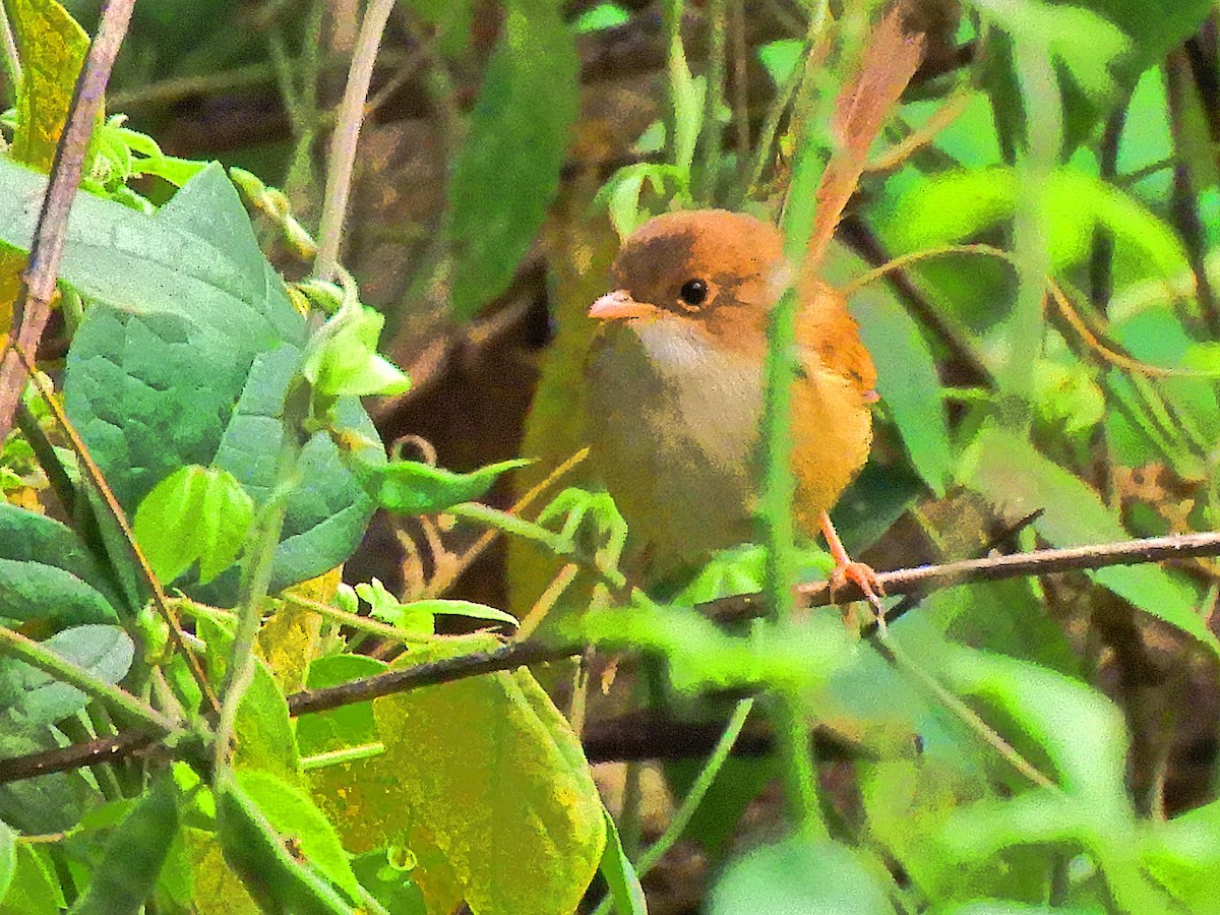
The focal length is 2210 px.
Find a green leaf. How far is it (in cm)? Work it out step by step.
Pixel: (1063, 216)
Endpoints: (896, 203), (1176, 236)
Apparent span = √((1176 − 896)² + (236 − 203)²) = 282 px
True span ≈ 4.0 cm
Depth = focal length × true span ÷ apparent span = 2210 × 4.0 ÷ 282 = 31.3 cm
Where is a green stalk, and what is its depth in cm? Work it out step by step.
Pixel: (261, 571)
Endpoints: (218, 773), (301, 380)
Apparent span = √((301 − 218)² + (773 − 380)²) = 402 px
True span ≈ 6.7 cm
Depth = focal length × true span ÷ apparent span = 2210 × 6.7 ÷ 402 = 36.8 cm
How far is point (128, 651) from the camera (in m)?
0.41
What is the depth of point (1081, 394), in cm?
52.6
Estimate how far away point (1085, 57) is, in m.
0.31
